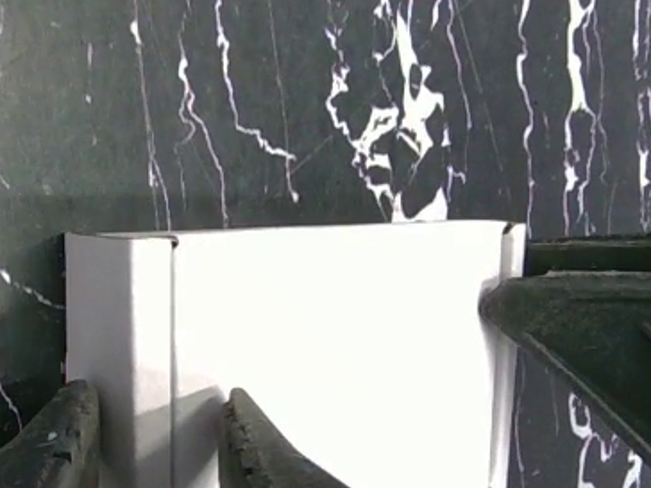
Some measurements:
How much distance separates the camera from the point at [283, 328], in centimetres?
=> 15.8 cm.
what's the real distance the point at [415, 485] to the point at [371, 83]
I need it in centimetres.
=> 10.6 cm.
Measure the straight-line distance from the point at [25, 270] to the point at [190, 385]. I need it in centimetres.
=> 3.9 cm.
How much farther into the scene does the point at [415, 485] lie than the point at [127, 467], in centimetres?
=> 6.8 cm.
